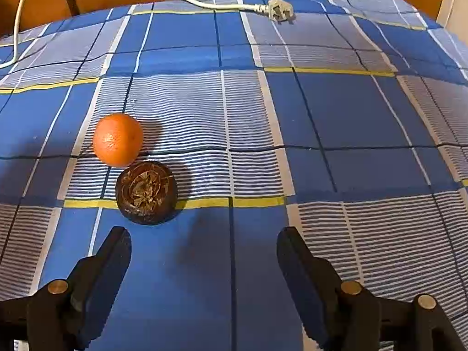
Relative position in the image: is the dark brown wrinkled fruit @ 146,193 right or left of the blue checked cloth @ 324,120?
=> Left
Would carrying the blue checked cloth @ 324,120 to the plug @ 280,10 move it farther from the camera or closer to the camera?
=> Farther
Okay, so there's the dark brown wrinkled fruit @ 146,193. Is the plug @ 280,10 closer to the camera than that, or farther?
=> Farther
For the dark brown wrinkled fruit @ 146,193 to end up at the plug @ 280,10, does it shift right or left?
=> Right
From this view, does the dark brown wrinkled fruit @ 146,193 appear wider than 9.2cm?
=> No
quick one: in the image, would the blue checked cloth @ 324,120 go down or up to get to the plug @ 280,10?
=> Up
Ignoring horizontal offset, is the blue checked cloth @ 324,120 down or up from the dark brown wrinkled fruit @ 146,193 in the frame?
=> Up
